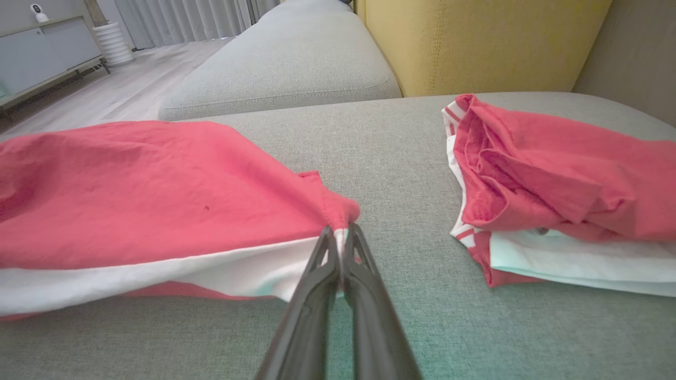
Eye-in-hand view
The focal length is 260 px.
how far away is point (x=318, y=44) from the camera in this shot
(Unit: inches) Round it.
Approximately 28 inches.
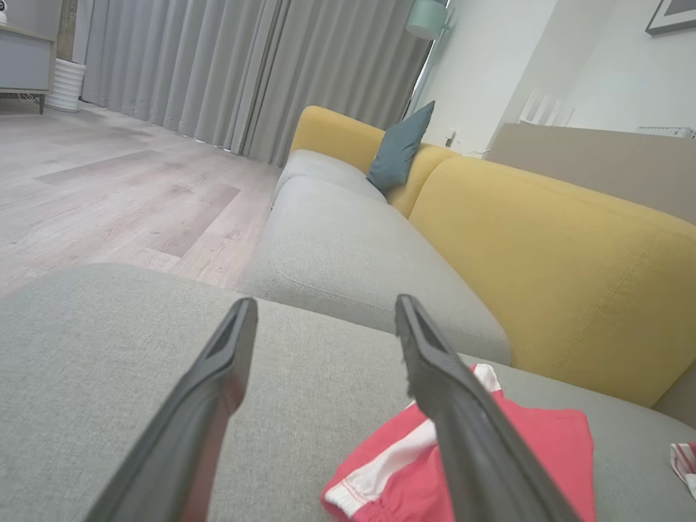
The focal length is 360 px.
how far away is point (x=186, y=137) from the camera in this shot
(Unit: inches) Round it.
Approximately 133 inches.
